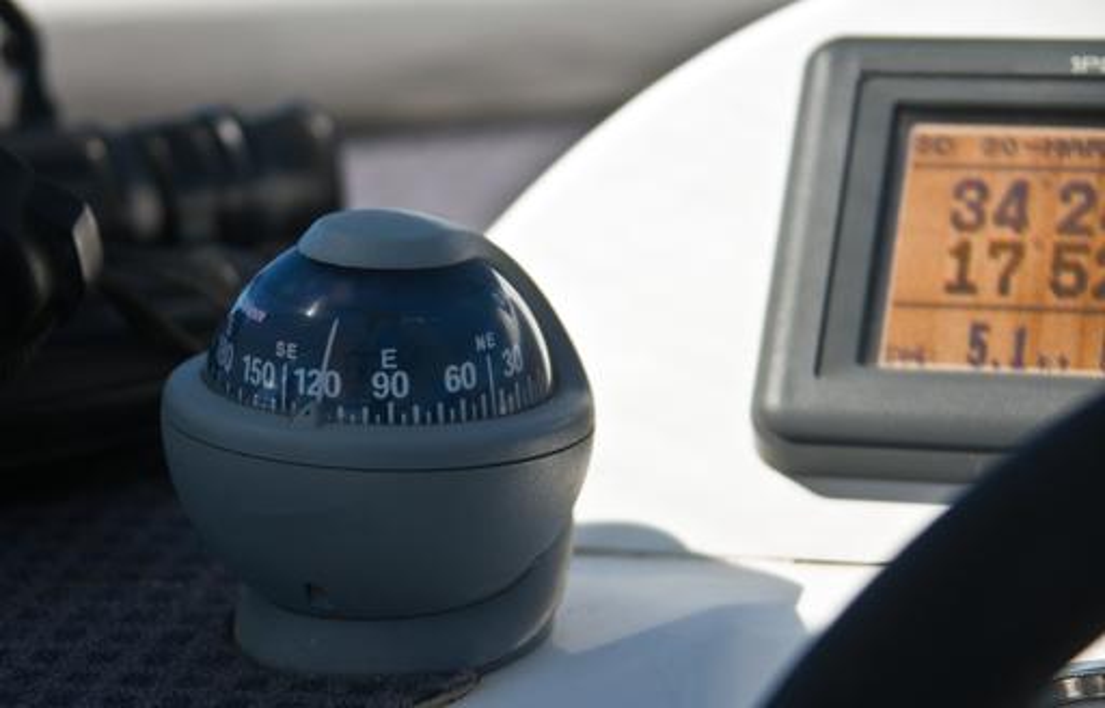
Prompt: How far back from the lens is the gray compass housing?
Response: 26.8 inches

Prompt: Give the depth of the surface at [11, 262] relative to the camera.
Response: 29.4 inches

Prompt: Determine whether the surface at [1045, 219] is located at a distance greater than 20 inches from the camera.
Response: Yes

Prompt: What is the distance between the camera and the surface at [411, 590]?
Response: 27.6 inches

Prompt: What distance separates the surface at [607, 290] from the camera?
Response: 32.8 inches

